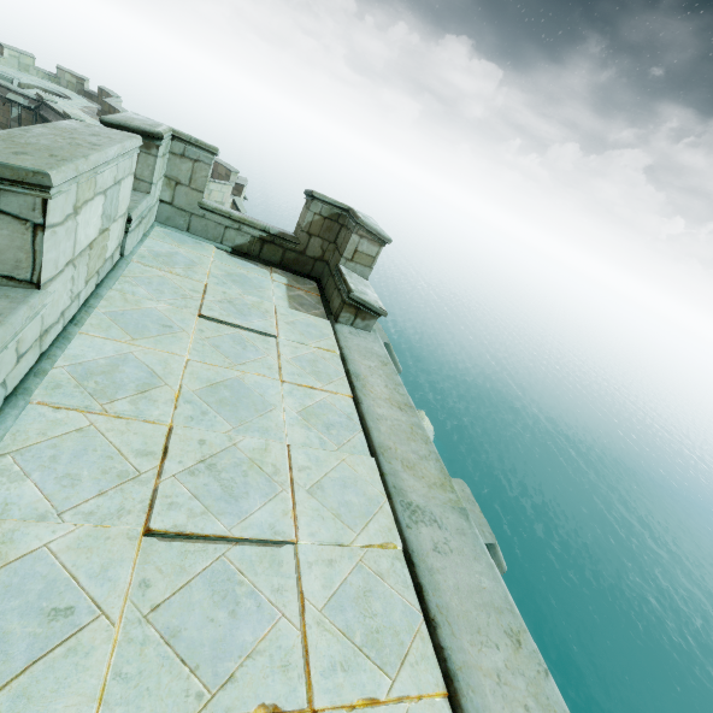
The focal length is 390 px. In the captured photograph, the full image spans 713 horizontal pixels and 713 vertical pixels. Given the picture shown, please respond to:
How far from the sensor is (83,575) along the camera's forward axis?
1895 mm

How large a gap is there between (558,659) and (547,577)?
7832mm

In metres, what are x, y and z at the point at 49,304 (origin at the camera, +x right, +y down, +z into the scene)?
(-2.18, -0.37, 2.70)

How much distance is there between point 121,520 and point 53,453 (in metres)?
0.62

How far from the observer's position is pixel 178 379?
328 centimetres

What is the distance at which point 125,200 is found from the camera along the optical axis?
397 cm

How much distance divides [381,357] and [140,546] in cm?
368

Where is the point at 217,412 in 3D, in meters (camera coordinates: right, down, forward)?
(-1.16, 0.46, 3.20)

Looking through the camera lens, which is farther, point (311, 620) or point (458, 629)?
point (458, 629)

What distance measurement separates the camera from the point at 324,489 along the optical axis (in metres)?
3.01

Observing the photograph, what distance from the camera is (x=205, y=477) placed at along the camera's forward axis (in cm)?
263

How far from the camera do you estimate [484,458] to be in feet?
181

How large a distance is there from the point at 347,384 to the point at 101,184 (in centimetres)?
295

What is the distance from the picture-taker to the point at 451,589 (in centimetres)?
273

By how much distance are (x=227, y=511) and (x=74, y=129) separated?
11.6 feet

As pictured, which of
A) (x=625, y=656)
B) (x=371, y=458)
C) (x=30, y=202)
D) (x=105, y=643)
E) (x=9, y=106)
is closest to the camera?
(x=105, y=643)

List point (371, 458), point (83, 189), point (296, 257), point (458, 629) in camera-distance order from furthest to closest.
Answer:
point (296, 257), point (371, 458), point (83, 189), point (458, 629)

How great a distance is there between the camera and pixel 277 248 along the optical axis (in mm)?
6394

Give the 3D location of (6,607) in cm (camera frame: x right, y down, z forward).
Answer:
(-152, 109, 168)

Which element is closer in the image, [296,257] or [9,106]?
[296,257]

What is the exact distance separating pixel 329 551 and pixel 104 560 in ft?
4.29

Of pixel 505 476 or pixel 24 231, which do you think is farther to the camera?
pixel 505 476

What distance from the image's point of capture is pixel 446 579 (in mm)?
2776
